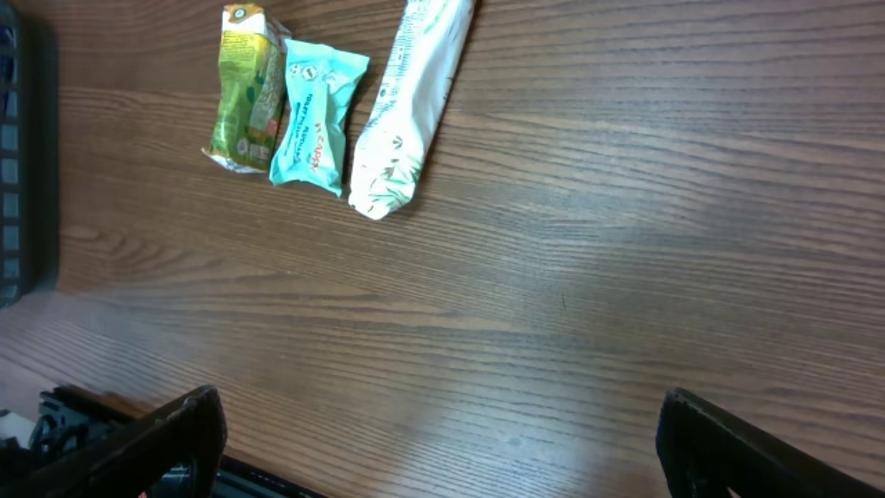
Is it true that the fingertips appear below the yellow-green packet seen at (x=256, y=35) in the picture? Yes.
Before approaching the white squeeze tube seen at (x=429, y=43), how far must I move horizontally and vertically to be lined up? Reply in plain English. Needs 0.9 cm left and 7.1 cm up to point at the white squeeze tube seen at (x=429, y=43).
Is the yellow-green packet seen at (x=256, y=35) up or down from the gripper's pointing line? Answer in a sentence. To aim directly at the yellow-green packet seen at (x=256, y=35), the end effector must shift, in its own frame, up.
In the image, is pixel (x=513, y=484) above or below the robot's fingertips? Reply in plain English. Pixel (x=513, y=484) appears below the robot's fingertips in the image.
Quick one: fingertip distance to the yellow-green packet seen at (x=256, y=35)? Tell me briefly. My estimate: 37.0 cm.
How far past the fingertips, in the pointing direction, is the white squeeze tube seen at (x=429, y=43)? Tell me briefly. Estimated 29.4 cm.
